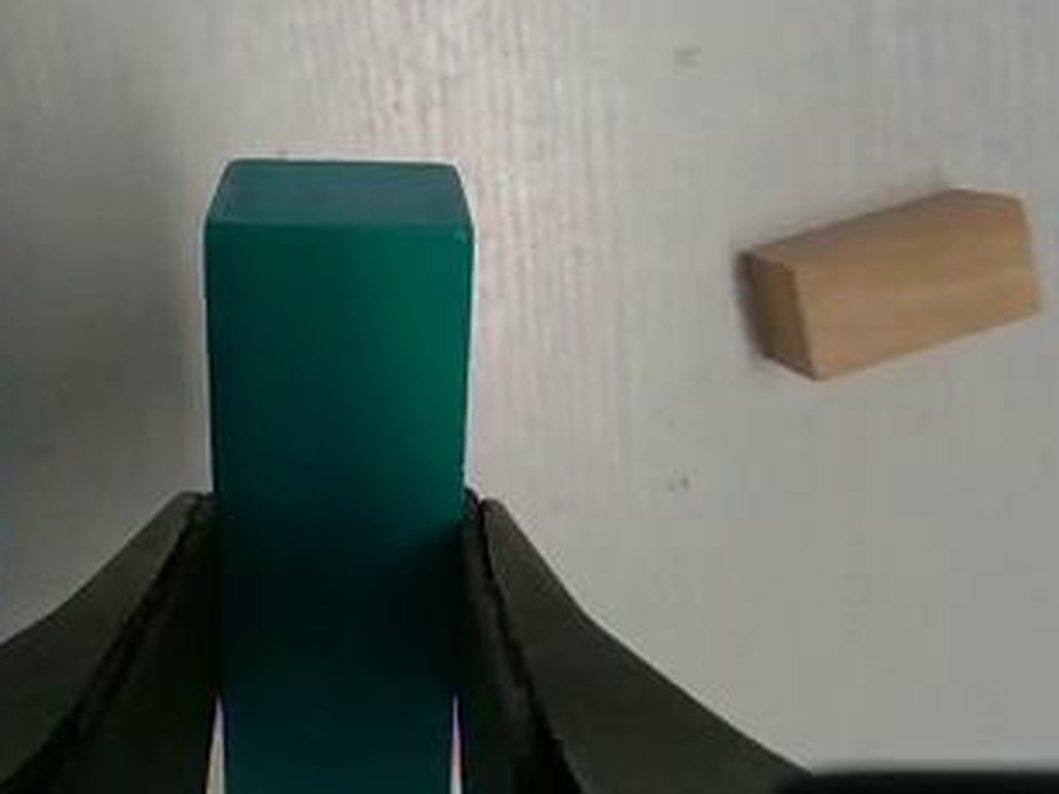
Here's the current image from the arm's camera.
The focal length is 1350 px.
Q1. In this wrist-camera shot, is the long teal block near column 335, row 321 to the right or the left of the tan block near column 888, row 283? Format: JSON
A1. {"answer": "left"}

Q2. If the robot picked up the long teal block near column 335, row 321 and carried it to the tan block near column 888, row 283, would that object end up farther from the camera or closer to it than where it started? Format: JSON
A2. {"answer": "farther"}

